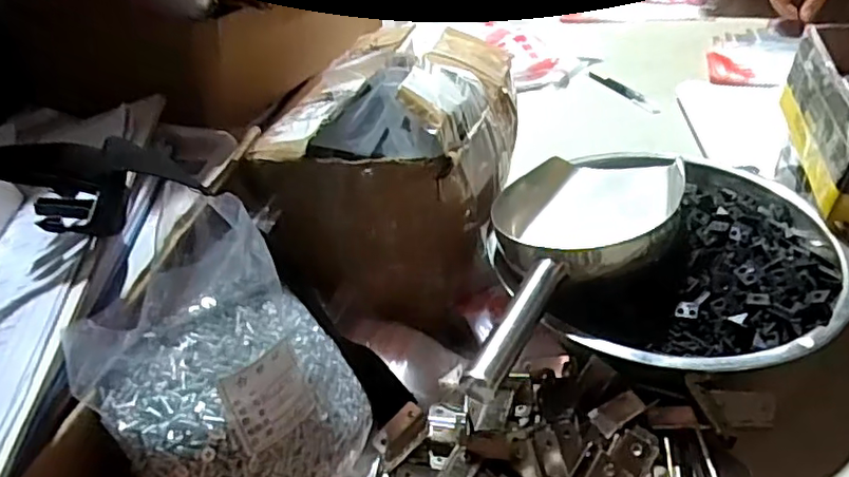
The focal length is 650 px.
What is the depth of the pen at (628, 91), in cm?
82.5
